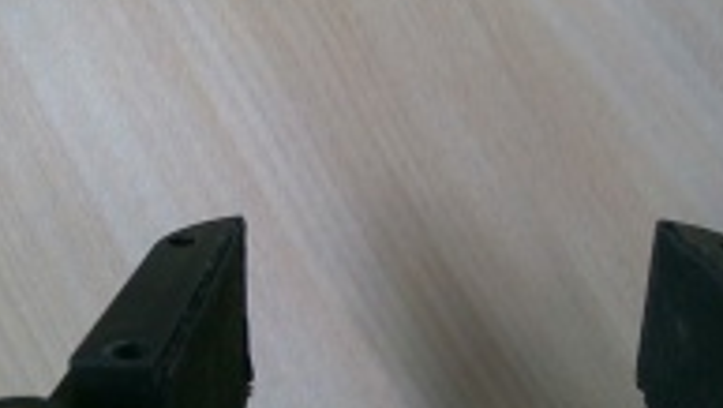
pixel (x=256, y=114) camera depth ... 0.143 meters
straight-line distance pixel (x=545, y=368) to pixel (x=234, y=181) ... 0.061 meters
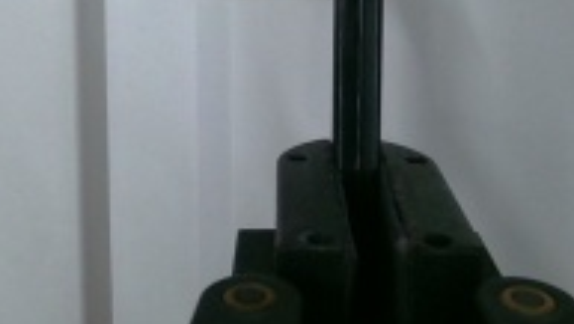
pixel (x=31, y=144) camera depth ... 0.163 meters
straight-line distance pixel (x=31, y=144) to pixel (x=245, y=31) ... 0.061 meters
